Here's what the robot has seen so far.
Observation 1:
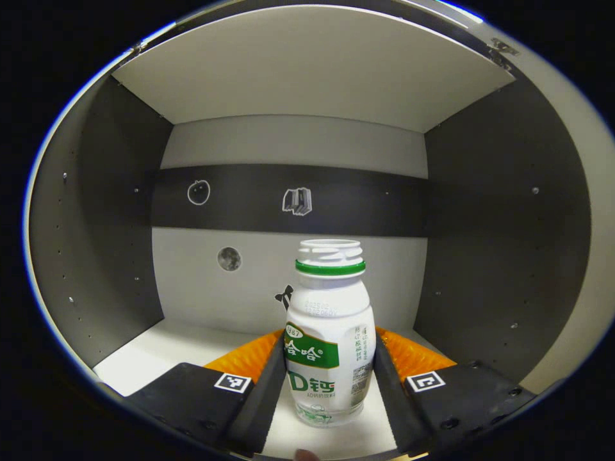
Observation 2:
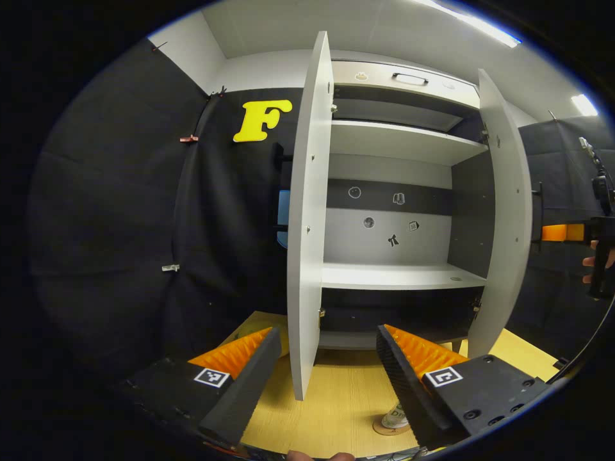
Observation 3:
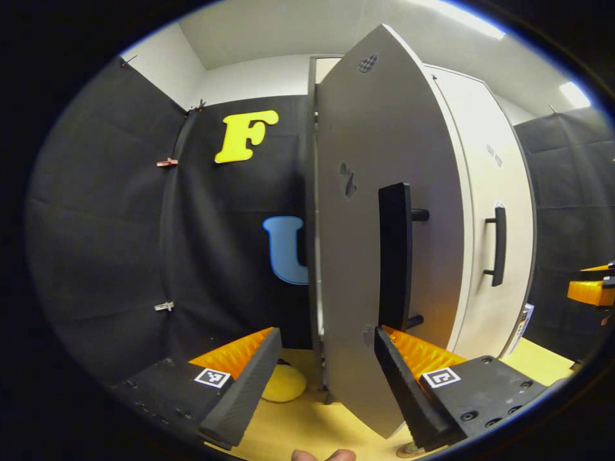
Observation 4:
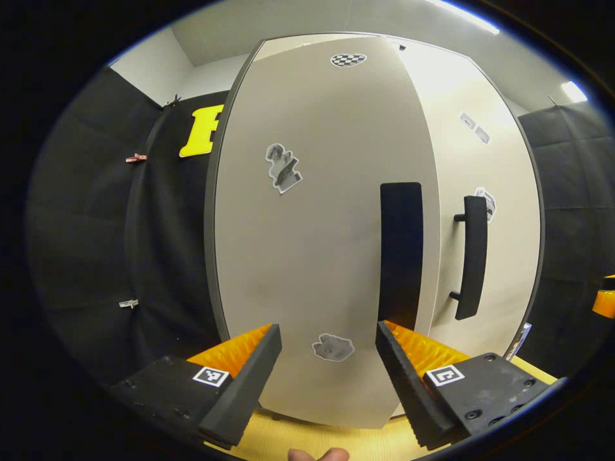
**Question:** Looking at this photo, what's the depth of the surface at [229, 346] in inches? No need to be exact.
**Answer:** 4 inches.

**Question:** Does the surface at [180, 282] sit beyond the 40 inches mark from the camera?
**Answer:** No.

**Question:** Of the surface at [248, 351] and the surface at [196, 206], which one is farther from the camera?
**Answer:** The surface at [196, 206].

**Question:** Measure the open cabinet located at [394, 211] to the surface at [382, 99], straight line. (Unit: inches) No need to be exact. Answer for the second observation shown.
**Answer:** 18 inches.

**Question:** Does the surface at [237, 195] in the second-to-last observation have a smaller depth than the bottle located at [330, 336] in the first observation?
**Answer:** No.

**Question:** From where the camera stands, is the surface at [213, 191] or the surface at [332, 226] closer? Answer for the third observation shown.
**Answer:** The surface at [332, 226].

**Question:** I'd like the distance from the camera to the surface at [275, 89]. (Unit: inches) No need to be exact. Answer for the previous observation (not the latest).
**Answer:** 35 inches.

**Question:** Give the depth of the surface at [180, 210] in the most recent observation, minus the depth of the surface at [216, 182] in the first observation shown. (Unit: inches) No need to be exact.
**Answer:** 11 inches.

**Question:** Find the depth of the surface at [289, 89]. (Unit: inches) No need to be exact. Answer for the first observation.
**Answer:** 10 inches.

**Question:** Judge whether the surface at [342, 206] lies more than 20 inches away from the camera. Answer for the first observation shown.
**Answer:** No.

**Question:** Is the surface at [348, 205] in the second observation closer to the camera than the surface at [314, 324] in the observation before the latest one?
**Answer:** No.

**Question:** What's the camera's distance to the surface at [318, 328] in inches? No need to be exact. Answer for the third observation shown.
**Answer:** 13 inches.

